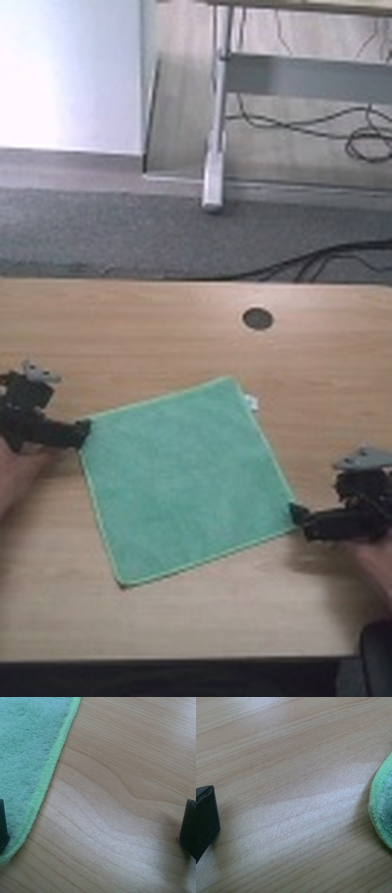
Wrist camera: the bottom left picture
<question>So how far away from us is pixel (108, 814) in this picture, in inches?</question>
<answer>4.1</answer>
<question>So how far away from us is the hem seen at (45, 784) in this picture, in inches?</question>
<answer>4.3</answer>
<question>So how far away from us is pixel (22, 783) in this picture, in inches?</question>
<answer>3.9</answer>
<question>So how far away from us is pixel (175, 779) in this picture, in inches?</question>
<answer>4.7</answer>
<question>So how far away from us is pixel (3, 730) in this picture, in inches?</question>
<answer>4.6</answer>
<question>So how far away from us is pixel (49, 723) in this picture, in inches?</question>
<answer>4.9</answer>
